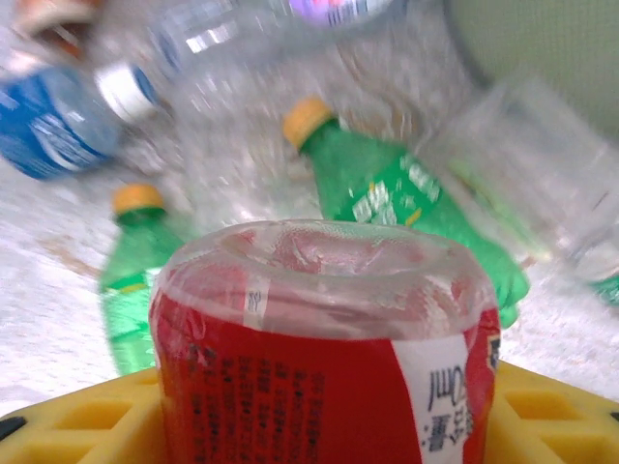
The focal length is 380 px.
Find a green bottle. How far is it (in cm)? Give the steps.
Pixel: (370, 181)
Edges: (283, 132), (528, 282)
Apparent size = sqrt((528 - 283)**2 + (282 - 132)**2) = 287 px
Actual size ~ 15.6 cm
Distance from the camera = focal length * actual size / apparent size = 380 * 15.6 / 287 = 20.7 cm
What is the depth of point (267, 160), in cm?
25.8
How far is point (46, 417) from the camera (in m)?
0.065
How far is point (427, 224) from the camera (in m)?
0.185
